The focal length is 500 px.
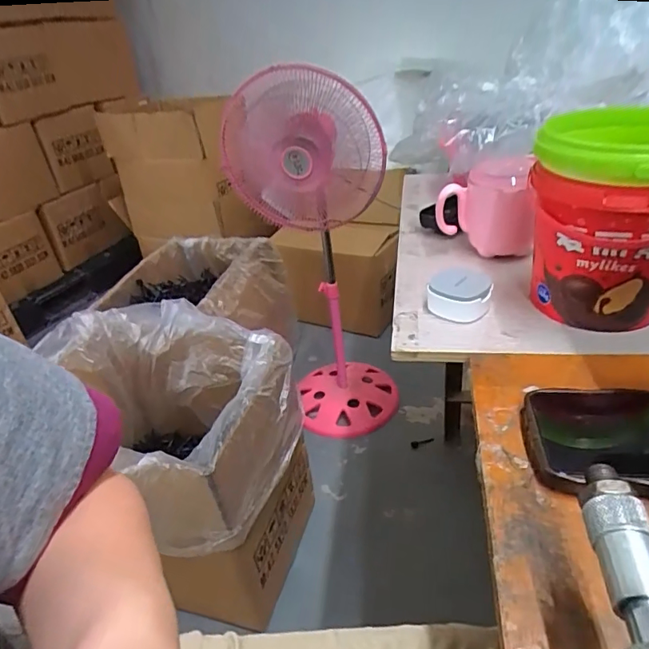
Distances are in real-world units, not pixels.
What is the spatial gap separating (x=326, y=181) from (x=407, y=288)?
22.28 inches

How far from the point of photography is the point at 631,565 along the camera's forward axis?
0.180 meters

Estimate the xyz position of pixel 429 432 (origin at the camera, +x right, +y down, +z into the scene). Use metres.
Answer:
(0.274, 0.280, 1.291)

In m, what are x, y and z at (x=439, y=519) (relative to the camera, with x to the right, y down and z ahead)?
(0.251, 0.427, 1.083)

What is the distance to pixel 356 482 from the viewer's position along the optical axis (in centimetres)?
119.4

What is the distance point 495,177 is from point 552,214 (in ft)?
0.422

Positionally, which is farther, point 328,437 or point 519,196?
point 328,437

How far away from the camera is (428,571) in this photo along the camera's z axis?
40.34 inches

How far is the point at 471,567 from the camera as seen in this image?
100.2 centimetres

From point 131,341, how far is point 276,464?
379 millimetres

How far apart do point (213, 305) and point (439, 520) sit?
688mm

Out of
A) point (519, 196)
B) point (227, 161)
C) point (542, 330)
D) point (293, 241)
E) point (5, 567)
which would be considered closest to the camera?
point (5, 567)

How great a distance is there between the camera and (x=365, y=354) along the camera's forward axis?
1.721 m

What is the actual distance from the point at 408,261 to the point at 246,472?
1.403 feet

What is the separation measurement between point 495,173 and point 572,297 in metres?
0.164

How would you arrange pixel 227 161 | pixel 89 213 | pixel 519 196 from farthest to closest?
pixel 89 213
pixel 227 161
pixel 519 196

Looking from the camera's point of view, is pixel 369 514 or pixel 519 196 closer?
pixel 519 196

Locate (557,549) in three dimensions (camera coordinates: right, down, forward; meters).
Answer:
(0.124, 0.119, 0.263)

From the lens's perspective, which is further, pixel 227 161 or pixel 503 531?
pixel 227 161

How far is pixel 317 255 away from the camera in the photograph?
161.5 cm

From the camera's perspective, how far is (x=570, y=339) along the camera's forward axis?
408mm

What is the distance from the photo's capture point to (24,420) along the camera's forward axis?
0.224 m

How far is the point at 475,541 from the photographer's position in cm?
102.2
